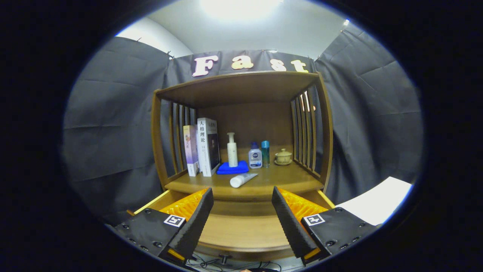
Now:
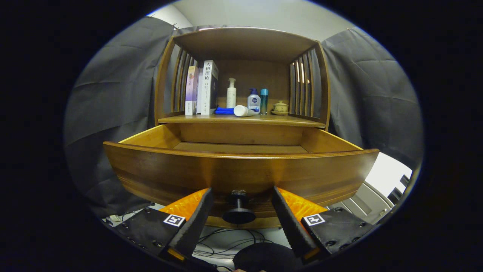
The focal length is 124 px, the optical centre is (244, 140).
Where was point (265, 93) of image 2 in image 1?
[265, 145]
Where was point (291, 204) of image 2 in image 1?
on the gripper
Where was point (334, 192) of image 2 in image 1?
out of view
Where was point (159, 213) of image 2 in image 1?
on the gripper
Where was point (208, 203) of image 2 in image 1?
on the gripper
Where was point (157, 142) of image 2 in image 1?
hidden
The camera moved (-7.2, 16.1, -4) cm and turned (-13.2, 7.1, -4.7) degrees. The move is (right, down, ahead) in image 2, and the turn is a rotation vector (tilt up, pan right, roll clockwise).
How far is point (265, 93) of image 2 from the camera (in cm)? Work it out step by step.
In image 1: (265, 145)
Lens distortion: too large to triangulate
Estimated depth ≈ 53.0 cm
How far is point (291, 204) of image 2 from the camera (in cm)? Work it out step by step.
In image 1: it moves with the camera, so can't triangulate
Estimated depth ≈ 10.0 cm
